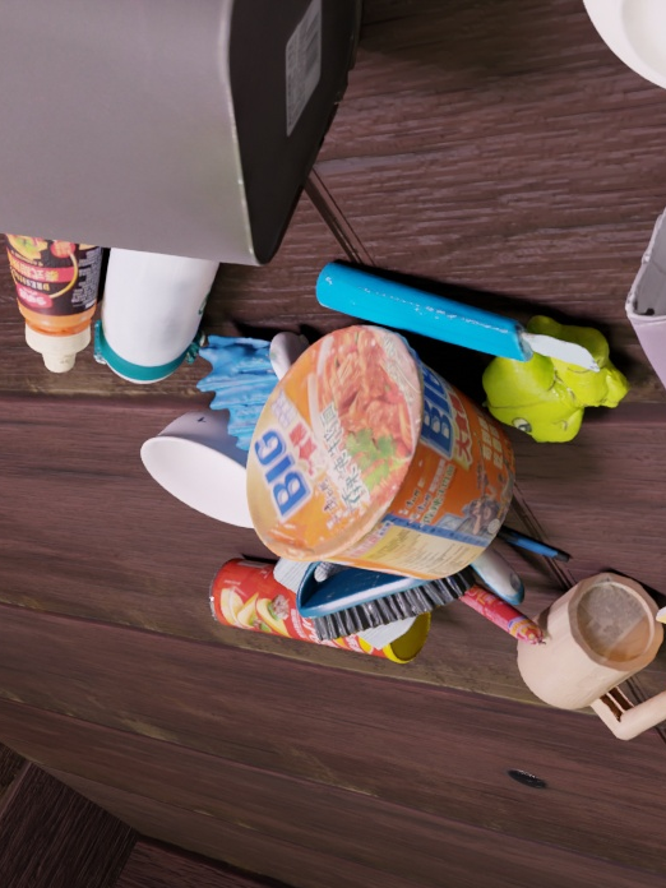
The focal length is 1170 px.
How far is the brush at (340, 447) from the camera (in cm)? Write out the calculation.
Edges: (211, 338), (518, 600)
Physical size across the line of sight ≈ 29.7 cm
Apparent size = √((518 − 211)² + (600 − 338)²) = 404 px
Distance = focal length × physical size ÷ apparent size = 1170 × 29.7 ÷ 404 = 86.0 cm
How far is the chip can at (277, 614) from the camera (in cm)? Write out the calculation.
Edges: (211, 584), (429, 631)
Physical size across the line of sight ≈ 21.1 cm
Apparent size = √((429 − 211)² + (631 − 584)²) = 223 px
Distance = focal length × physical size ÷ apparent size = 1170 × 21.1 ÷ 223 = 110.7 cm
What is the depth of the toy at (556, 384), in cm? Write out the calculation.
Edges: (596, 329), (508, 425)
Physical size across the line of sight ≈ 7.8 cm
Apparent size = √((596 − 508)² + (425 − 329)²) = 130 px
Distance = focal length × physical size ÷ apparent size = 1170 × 7.8 ÷ 130 = 70.2 cm
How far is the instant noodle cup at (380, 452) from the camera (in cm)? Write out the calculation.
Edges: (248, 454), (513, 454)
Physical size across the line of sight ≈ 16.7 cm
Apparent size = 513 − 248 = 265 px
Distance = focal length × physical size ÷ apparent size = 1170 × 16.7 ÷ 265 = 73.7 cm
